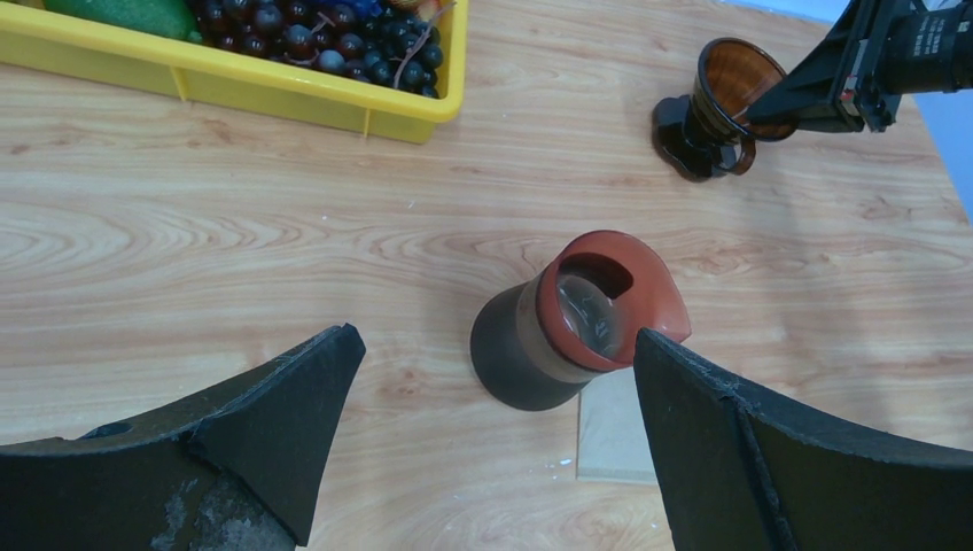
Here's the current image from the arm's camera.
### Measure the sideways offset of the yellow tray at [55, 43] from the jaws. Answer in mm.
269 mm to the left to line up with the yellow tray at [55, 43].

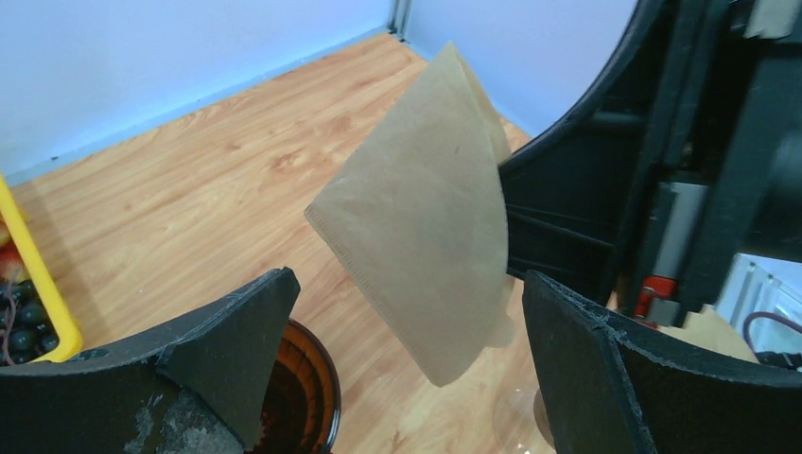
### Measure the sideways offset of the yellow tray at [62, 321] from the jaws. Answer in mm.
290 mm to the left to line up with the yellow tray at [62, 321].

